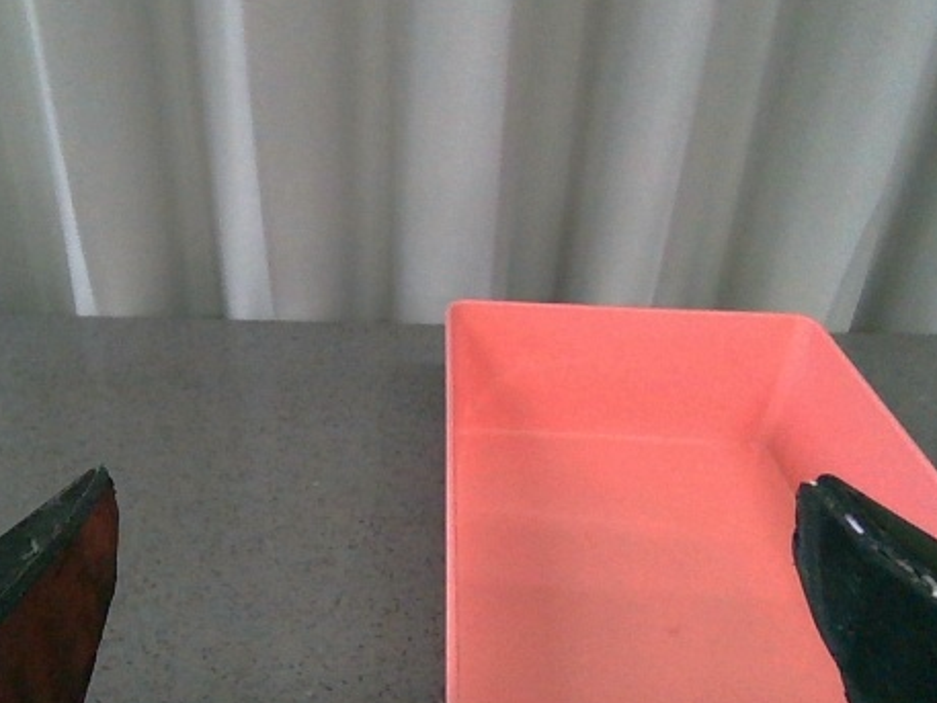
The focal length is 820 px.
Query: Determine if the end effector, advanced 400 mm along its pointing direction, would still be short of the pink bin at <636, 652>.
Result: No
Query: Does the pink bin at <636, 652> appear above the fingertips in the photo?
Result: No.
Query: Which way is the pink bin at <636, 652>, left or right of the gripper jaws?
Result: Going by the photo, right.
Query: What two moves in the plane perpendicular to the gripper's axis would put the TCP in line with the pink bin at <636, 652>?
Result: Move the gripper 127 mm right and 294 mm down.
